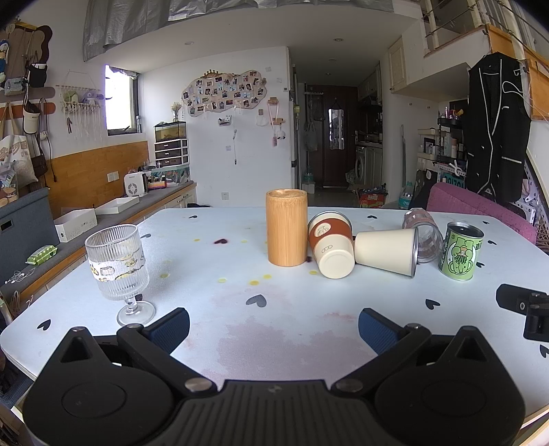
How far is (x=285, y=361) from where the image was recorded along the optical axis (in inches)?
9.84

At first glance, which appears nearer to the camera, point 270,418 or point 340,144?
point 270,418

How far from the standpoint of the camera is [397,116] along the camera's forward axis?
6.763ft

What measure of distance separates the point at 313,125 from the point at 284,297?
4.353 meters

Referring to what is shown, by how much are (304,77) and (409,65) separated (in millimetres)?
2196

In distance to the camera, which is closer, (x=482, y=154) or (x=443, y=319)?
(x=443, y=319)

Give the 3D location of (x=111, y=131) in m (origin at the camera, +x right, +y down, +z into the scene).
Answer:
(-1.605, -1.173, 1.954)

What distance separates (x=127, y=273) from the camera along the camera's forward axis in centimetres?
25.8

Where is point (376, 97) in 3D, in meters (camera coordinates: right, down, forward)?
(1.358, -2.014, 2.742)

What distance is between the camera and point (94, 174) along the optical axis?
1.799 meters

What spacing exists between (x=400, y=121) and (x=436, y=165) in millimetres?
996

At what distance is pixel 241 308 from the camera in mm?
332

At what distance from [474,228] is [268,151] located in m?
2.368

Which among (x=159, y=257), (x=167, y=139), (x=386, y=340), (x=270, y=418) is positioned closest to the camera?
(x=270, y=418)

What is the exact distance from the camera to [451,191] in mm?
1018

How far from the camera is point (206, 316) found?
31.9 centimetres

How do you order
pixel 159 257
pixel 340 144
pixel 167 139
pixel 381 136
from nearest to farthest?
pixel 159 257 < pixel 167 139 < pixel 381 136 < pixel 340 144

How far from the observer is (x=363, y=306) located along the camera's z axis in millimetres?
325

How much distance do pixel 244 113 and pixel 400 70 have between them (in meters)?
1.580

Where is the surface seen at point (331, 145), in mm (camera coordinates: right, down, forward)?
(1012, -1840, 4176)

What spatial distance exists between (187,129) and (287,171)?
1192mm

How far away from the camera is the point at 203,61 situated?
2.116 meters

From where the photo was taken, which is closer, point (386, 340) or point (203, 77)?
point (386, 340)
